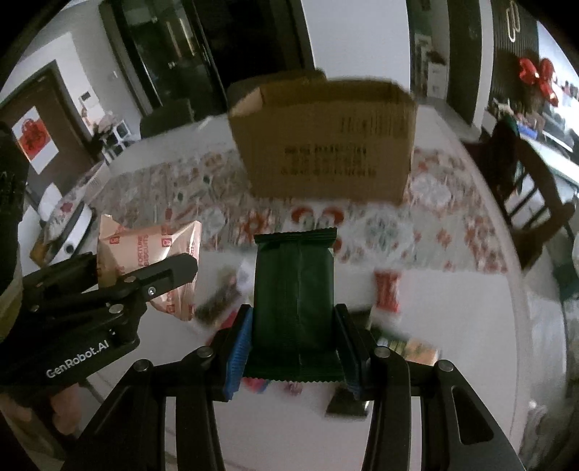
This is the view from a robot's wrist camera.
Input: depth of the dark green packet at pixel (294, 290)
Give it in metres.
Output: 0.118
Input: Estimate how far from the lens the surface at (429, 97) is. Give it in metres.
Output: 2.322
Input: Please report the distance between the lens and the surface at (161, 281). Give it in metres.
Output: 0.104
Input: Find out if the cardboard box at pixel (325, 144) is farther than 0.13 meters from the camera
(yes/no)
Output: yes
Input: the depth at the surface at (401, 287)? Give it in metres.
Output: 0.234
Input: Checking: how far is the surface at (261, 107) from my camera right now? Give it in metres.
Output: 0.331
